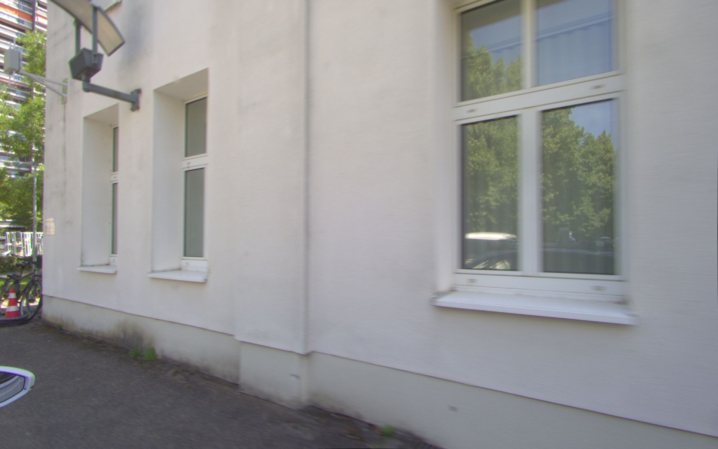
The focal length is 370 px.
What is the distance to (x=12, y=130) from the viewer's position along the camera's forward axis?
15.7 m

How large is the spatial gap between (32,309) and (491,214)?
8880 millimetres

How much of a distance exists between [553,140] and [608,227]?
2.57 feet

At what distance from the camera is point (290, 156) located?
327 cm

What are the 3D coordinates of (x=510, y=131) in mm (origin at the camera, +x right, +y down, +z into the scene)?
(1318, -843, 3209)

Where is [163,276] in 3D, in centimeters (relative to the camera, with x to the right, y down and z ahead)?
(-233, 52, 437)

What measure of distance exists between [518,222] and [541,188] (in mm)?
569

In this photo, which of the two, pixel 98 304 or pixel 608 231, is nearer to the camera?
pixel 608 231

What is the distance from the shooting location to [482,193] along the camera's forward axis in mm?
3323

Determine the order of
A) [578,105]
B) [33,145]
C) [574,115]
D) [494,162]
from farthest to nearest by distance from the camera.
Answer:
[33,145]
[494,162]
[574,115]
[578,105]

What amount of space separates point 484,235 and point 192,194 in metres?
3.98

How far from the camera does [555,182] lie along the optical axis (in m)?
2.98

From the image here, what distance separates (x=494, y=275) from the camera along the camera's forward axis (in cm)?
279

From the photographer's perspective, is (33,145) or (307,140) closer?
(307,140)

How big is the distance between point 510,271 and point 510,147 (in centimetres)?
103

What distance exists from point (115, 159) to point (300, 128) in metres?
4.54

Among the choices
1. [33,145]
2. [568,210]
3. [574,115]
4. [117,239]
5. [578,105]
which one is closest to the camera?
[578,105]

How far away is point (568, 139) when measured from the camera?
2.97 metres

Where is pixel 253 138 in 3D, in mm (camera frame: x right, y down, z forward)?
(-1021, -856, 3532)

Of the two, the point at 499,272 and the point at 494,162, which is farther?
the point at 494,162

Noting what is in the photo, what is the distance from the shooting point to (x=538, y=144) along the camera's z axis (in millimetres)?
2659

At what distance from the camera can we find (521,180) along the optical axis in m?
3.11

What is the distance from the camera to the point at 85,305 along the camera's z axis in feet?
18.6
